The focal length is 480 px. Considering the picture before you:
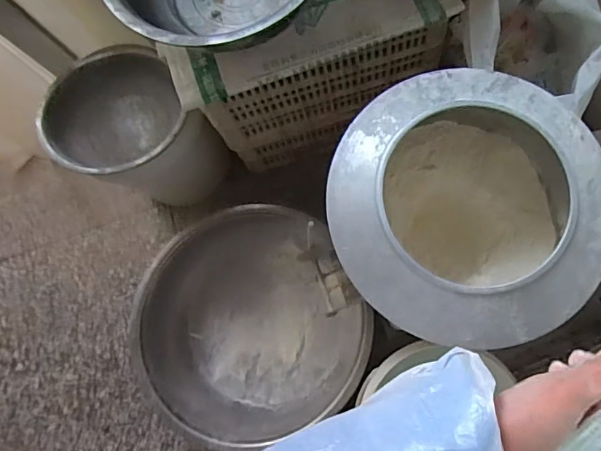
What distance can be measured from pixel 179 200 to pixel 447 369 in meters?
1.162

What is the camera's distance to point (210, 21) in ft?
2.528

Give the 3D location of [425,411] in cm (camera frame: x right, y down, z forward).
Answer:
(7.3, 10.5, 27.1)

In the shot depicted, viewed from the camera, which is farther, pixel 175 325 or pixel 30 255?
pixel 30 255

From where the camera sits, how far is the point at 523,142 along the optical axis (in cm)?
71.5

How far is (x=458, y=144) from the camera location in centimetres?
75.2

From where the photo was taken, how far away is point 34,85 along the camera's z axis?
1.392m

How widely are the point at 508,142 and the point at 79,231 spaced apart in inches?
46.19

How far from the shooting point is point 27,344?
1.392 m

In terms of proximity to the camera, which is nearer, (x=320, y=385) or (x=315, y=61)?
(x=315, y=61)

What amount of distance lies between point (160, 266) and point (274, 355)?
366 millimetres

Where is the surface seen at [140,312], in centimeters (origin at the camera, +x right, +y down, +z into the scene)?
(-36.1, 19.8, 119.6)

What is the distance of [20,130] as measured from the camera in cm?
142.7

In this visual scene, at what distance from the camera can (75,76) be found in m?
1.088

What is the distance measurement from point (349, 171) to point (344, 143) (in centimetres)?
4.5

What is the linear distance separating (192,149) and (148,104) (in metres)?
0.154

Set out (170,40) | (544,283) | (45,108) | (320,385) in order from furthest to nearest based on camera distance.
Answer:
(320,385) → (45,108) → (170,40) → (544,283)

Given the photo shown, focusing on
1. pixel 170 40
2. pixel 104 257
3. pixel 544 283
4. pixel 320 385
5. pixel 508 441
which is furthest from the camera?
pixel 104 257

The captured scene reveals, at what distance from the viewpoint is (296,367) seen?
126.3cm

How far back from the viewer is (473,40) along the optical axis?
0.770 m

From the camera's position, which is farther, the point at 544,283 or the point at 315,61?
the point at 315,61

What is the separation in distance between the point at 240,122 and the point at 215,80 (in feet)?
0.578

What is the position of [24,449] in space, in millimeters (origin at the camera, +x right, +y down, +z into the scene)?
(-660, 544, 1321)
